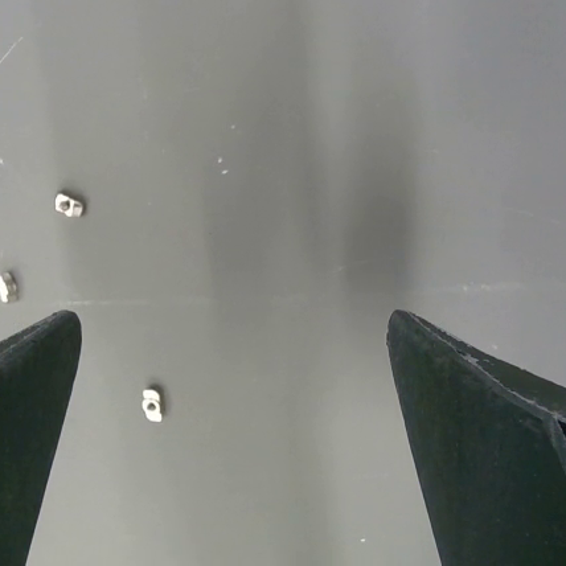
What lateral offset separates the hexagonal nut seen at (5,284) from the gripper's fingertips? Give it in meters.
0.116 m left.
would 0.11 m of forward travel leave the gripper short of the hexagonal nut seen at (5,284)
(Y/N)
N.
